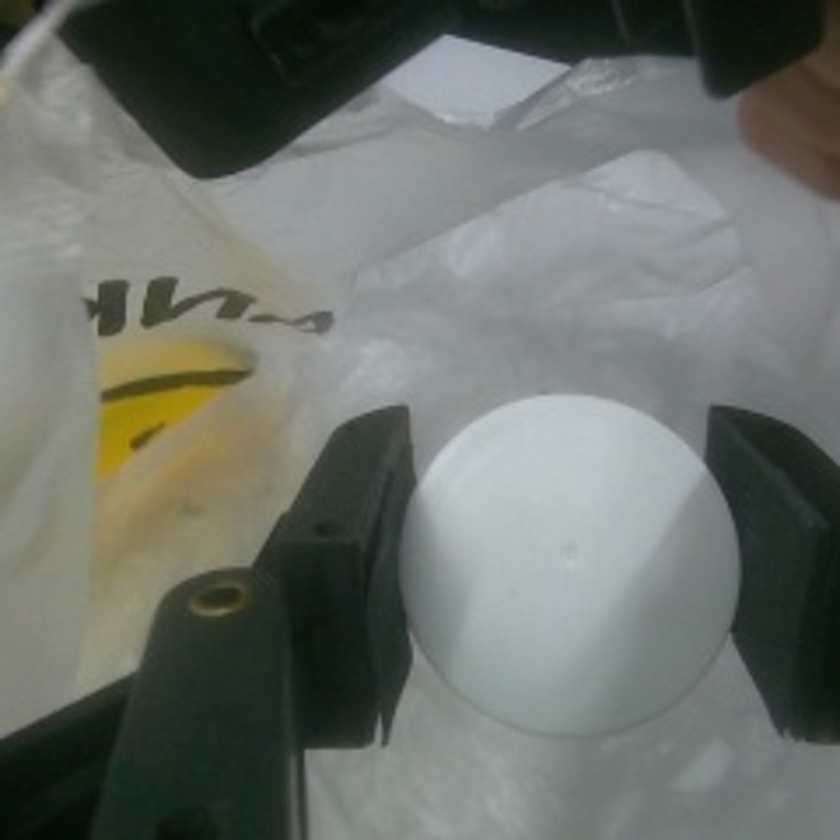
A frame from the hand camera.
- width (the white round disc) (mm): 35
